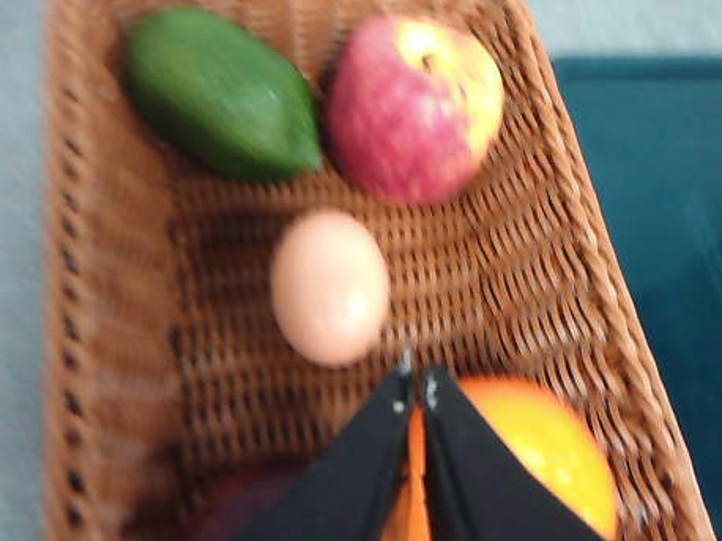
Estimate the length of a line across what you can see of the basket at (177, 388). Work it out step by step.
Physical size ≈ 19.8 cm
Opposite edges: (49, 265), (615, 262)
Size in the image = √((615 − 49)² + (265 − 262)²) = 566 px
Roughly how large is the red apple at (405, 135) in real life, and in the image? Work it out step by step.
Physical size ≈ 7.5 cm
Opposite edges: (385, 197), (442, 25)
Size in the image = √((442 − 385)² + (197 − 25)²) = 181 px
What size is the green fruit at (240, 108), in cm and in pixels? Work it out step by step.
Physical size ≈ 8.4 cm
Opposite edges: (131, 35), (320, 161)
Size in the image = √((320 − 131)² + (161 − 35)²) = 227 px
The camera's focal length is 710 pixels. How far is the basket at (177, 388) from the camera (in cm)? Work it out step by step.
Distance from the camera = focal length × physical size ÷ size in the image = 710 × 19.8 ÷ 566 = 24.8 cm
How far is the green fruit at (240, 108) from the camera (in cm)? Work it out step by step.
Distance from the camera = focal length × physical size ÷ size in the image = 710 × 8.4 ÷ 227 = 26.3 cm
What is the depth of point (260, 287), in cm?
28.9
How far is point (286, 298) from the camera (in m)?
0.256
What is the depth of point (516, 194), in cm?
31.2
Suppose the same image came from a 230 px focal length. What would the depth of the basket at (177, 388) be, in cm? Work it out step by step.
Distance from the camera = focal length × physical size ÷ size in the image = 230 × 19.8 ÷ 566 = 8.0 cm
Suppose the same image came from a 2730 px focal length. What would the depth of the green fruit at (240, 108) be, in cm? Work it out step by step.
Distance from the camera = focal length × physical size ÷ size in the image = 2730 × 8.4 ÷ 227 = 101.0 cm
